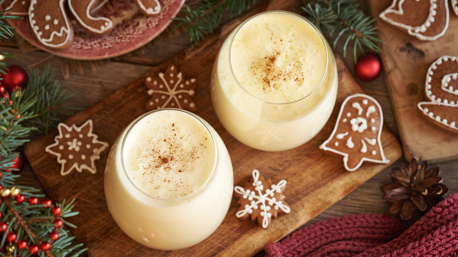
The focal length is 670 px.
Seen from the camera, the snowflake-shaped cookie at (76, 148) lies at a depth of 0.55 meters.
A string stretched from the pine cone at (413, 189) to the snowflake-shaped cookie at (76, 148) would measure 0.28 meters.
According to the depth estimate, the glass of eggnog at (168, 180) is 0.46 meters from the camera.
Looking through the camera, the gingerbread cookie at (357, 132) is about 0.56 meters away.
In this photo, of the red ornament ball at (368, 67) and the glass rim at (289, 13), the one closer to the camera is the glass rim.
